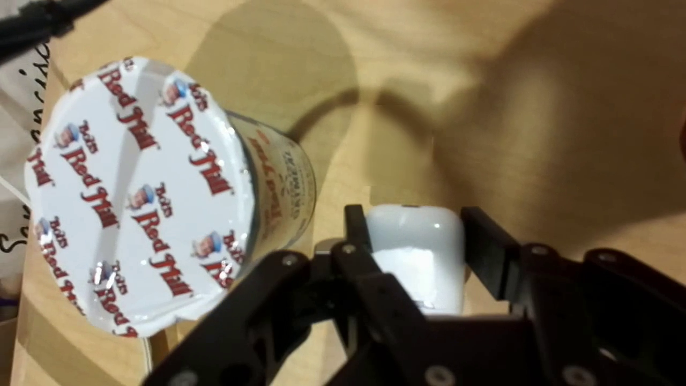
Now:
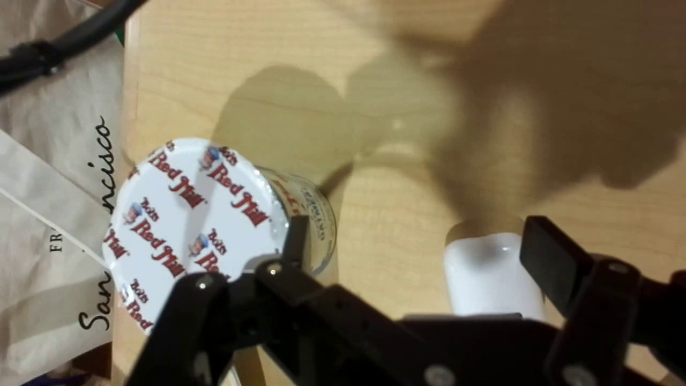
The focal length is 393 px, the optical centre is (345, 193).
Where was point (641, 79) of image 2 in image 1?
[630, 54]
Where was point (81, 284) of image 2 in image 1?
[3, 203]
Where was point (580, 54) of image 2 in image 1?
[568, 14]
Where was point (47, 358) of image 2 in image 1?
out of view
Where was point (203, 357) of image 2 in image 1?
on the gripper
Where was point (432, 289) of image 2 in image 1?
hidden
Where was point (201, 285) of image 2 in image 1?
on the gripper
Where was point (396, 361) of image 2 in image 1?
on the gripper
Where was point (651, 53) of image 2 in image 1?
[647, 25]
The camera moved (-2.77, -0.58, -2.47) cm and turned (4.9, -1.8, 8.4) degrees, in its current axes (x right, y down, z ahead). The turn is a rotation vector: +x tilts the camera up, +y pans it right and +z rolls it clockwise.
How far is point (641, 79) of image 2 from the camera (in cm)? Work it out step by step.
Match in image 1: (630, 54)
Lens distortion: small
With the camera's turn undone = (630, 54) rotated by (-4.9, 1.8, -8.4) degrees = (619, 48)
Disparity in y = 48 - 79 = -31 px
Pixels from centre = 48 - 193 = -145 px
Depth = (focal length * move down - pixels from centre * move ahead) / disparity = (393 * (-0.58) - (-145) * (-2.47)) / (-31) = (-227.94 - 358.15) / (-31) = -586.09 / (-31) = 18.9 cm
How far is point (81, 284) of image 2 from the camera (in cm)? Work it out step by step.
Match in image 1: (3, 203)
Lens distortion: small
With the camera's turn undone = (3, 203) rotated by (-4.9, 1.8, -8.4) degrees = (28, 284)
Disparity in x = 28 - 81 = -53 px
Pixels from centre = 28 - 345 = -317 px
Depth = (focal length * move right - pixels from centre * move ahead) / disparity = (393 * (-2.77) - (-317) * (-2.47)) / (-53) = (-1088.61 - 782.99) / (-53) = -1871.6 / (-53) = 35.3 cm
